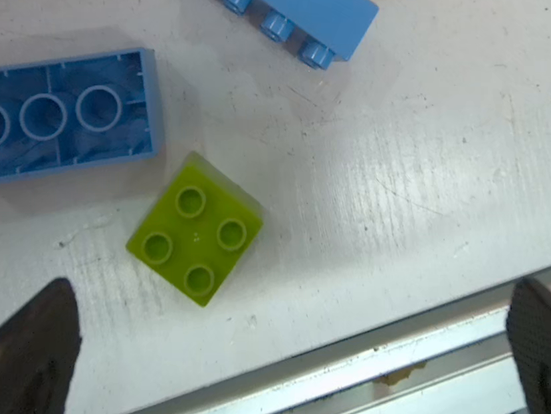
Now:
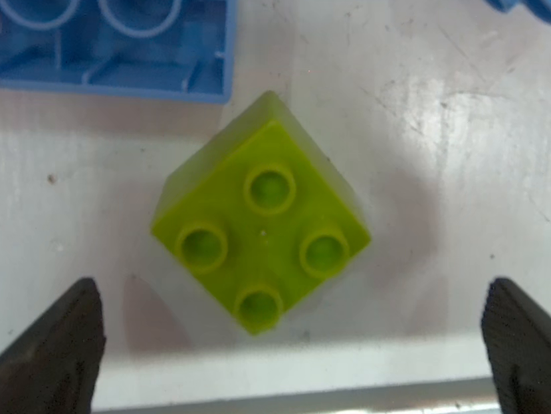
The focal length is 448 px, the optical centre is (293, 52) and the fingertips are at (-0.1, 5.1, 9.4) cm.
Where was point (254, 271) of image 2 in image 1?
[191, 256]
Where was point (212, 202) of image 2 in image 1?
[159, 219]
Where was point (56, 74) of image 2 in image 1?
[58, 163]
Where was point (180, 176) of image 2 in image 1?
[142, 216]
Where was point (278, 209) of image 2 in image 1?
[197, 212]
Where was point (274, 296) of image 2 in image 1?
[206, 269]
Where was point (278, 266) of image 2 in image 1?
[206, 250]
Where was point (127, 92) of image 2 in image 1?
[99, 162]
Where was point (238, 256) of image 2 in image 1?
[179, 249]
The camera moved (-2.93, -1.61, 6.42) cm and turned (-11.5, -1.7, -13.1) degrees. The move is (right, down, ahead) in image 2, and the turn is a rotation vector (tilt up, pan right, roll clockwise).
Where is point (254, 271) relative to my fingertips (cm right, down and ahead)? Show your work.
In image 1: (191, 256)
Lens distortion: small
Without the rotation = (191, 256) rotated by (11.5, 1.7, 13.1) degrees = (180, 131)
Disparity in y = 131 - 271 = -140 px
Pixels from centre = 131 - 52 = 79 px
Depth = (focal length · move down - pixels from centre · move ahead) / disparity = (448 · (-1.61) - 79 · 6.42) / (-140) = (-721.28 - 507.18) / (-140) = -1228.46 / (-140) = 8.8 cm
Right of the camera ≈ -0.8 cm
Down from the camera ≈ 4.0 cm
From the fingertips = (right, down, depth) - fingertips = (-0.8, 4.0, 8.8) - (-0.1, 5.1, 9.4) = (-0.7, -1.1, -0.6) cm
Would closing now pinch that exact spot? maybe
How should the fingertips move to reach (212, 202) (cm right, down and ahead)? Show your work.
In image 1: (159, 219)
Lens distortion: small
Without the rotation = (159, 219) rotated by (11.5, 1.7, 13.1) degrees = (156, 92)
Disparity in y = 92 - 202 = -110 px
Pixels from centre = 92 - 52 = 40 px
Depth = (focal length · move down - pixels from centre · move ahead) / disparity = (448 · (-1.61) - 40 · 6.42) / (-110) = (-721.28 - 256.8) / (-110) = -978.08 / (-110) = 8.9 cm
Right of the camera ≈ -1.6 cm
Down from the camera ≈ 2.8 cm
From the fingertips = (right, down, depth) - fingertips = (-1.6, 2.8, 8.9) - (-0.1, 5.1, 9.4) = (-1.5, -2.3, -0.5) cm
Would closing now pinch that exact spot? no
